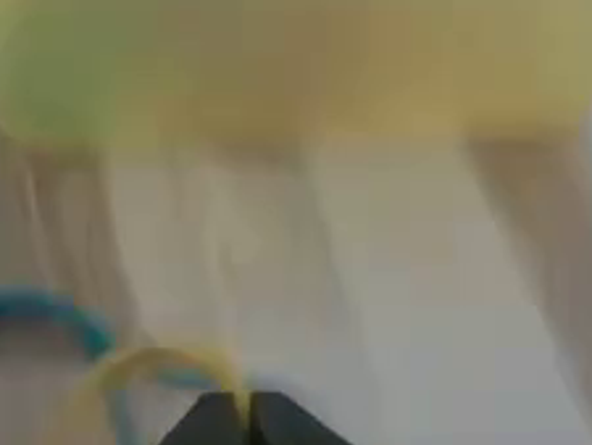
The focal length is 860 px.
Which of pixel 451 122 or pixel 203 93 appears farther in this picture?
pixel 451 122

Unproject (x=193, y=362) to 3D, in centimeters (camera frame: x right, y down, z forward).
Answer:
(-2.2, 3.0, 17.9)

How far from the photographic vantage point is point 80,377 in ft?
0.56

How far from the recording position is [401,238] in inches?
8.52

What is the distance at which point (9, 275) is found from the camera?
183mm

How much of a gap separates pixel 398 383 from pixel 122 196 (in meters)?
0.08

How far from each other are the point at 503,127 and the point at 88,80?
4.55 inches

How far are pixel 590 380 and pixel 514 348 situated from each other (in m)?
0.02

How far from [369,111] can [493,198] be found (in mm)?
40

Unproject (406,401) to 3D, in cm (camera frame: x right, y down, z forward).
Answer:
(2.3, 3.8, 18.4)

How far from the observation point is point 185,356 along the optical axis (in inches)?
7.06

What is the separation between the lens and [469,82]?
226mm

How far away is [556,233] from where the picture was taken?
22.8cm

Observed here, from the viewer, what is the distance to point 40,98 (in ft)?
0.65

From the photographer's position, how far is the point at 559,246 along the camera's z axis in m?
0.23

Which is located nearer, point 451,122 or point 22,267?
point 22,267

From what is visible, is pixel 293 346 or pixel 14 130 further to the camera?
pixel 14 130
